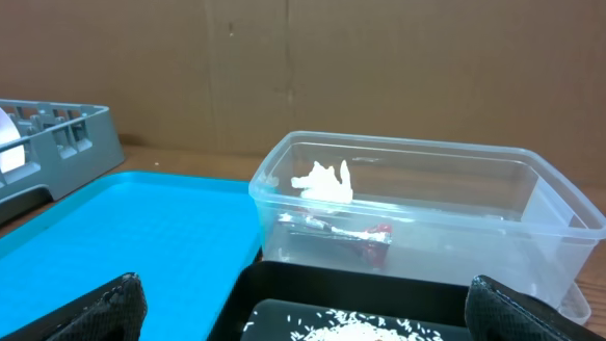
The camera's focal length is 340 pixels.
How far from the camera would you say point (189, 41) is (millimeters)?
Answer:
Around 602 millimeters.
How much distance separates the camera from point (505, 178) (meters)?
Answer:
Close to 0.430 meters.
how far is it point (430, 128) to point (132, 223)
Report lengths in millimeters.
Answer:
Roughly 488 millimeters.
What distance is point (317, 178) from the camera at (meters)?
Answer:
Its depth is about 0.456 meters.
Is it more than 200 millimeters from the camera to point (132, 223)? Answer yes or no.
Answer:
yes
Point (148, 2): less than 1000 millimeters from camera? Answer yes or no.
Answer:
yes
